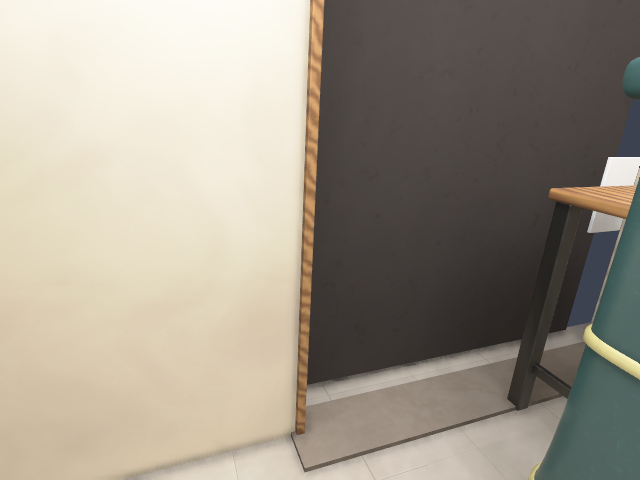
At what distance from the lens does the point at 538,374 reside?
143.4 cm

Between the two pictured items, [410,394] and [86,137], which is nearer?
[86,137]

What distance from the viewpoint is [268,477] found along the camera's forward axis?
1.20 m

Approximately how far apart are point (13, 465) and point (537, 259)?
2065mm

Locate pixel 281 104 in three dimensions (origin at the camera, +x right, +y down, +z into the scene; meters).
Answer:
(-0.097, -0.342, 0.984)

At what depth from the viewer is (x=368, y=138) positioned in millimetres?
1327

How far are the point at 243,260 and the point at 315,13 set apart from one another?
2.126 feet

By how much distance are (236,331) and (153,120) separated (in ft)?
2.02

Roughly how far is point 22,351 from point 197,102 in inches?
29.24

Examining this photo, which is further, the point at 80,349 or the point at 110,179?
the point at 80,349

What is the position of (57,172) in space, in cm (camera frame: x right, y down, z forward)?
(-58.0, -14.9, 86.1)

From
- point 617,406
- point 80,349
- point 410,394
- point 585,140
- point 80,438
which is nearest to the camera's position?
point 617,406

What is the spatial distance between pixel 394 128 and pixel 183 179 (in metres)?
0.75

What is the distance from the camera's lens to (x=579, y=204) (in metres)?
1.21

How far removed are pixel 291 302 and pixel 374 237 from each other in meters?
0.45

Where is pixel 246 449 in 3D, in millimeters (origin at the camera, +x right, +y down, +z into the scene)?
(-244, 696, 1294)

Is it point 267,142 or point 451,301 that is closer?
point 267,142

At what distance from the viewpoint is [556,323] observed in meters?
2.04

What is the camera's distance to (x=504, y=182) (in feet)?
5.27

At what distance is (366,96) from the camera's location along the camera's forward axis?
1.28 metres

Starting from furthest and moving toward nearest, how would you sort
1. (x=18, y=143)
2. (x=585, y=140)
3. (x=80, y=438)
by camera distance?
(x=585, y=140), (x=80, y=438), (x=18, y=143)

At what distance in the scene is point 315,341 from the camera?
59.98 inches

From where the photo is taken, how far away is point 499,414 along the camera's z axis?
149.7 cm
